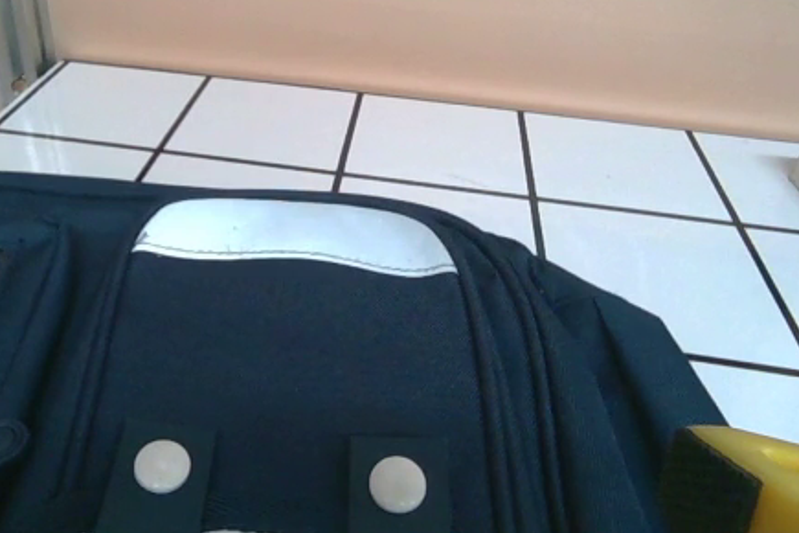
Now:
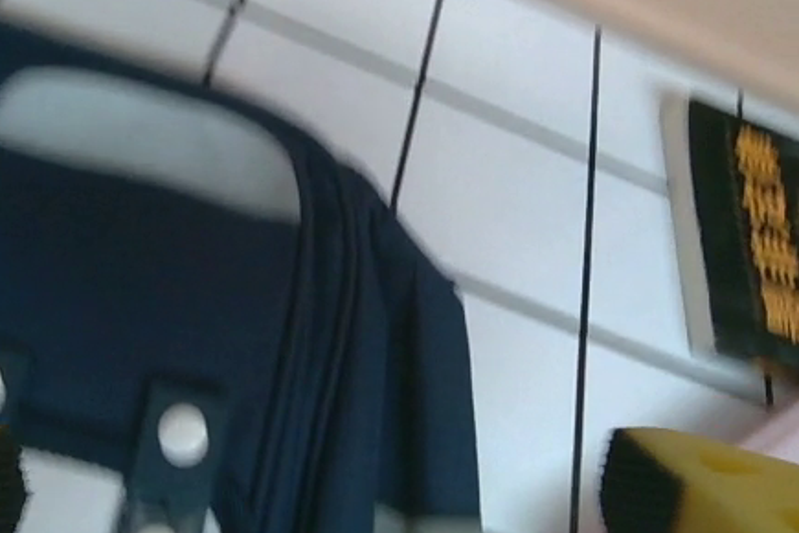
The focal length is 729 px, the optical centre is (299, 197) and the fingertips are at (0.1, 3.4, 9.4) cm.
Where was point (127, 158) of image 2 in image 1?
[275, 246]
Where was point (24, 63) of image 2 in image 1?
[166, 201]
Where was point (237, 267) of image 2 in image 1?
[407, 320]
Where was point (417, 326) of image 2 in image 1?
[624, 359]
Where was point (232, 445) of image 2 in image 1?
[459, 496]
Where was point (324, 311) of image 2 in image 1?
[512, 352]
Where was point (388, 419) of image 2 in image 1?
[629, 453]
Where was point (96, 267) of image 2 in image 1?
[265, 341]
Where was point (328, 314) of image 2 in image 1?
[518, 354]
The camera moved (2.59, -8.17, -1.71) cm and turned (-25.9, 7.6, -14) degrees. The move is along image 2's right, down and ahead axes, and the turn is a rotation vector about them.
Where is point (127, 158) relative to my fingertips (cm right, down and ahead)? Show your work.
Match in image 1: (275, 246)
Lens distortion: small
With the camera's turn undone = (275, 246) rotated by (25.9, -7.6, 14) degrees = (202, -118)
Disparity in y = -118 - 158 = -276 px
Pixels from centre = -118 - 197 = -315 px
Depth = (focal length * move down - pixels from centre * move ahead) / disparity = (729 * (-8.17) - (-315) * (-1.71)) / (-276) = (-5955.93 - 538.65) / (-276) = -6494.58 / (-276) = 23.5 cm
Right of the camera = (x - centre x) * depth / focal length = (127 - 299) * 23.5 / 729 = -5.5 cm
Down from the camera = (y - centre y) * depth / focal length = (158 - 197) * 23.5 / 729 = -1.3 cm
Offset = (right, down, depth) - fingertips = (-5.5, -1.3, 23.5) - (0.1, 3.4, 9.4) = (-5.6, -4.7, 14.1) cm
Between the fingers? no
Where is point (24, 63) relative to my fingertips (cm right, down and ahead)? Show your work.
Match in image 1: (166, 201)
Lens distortion: small
With the camera's turn undone = (166, 201) rotated by (25.9, -7.6, 14) degrees = (88, -209)
Disparity in y = -209 - 63 = -272 px
Pixels from centre = -209 - 197 = -406 px
Depth = (focal length * move down - pixels from centre * move ahead) / disparity = (729 * (-8.17) - (-406) * (-1.71)) / (-272) = (-5955.93 - 694.26) / (-272) = -6650.19 / (-272) = 24.4 cm
Right of the camera = (x - centre x) * depth / focal length = (24 - 299) * 24.4 / 729 = -9.2 cm
Down from the camera = (y - centre y) * depth / focal length = (63 - 197) * 24.4 / 729 = -4.5 cm
Offset = (right, down, depth) - fingertips = (-9.2, -4.5, 24.4) - (0.1, 3.4, 9.4) = (-9.3, -7.9, 15.0) cm
Between the fingers? no
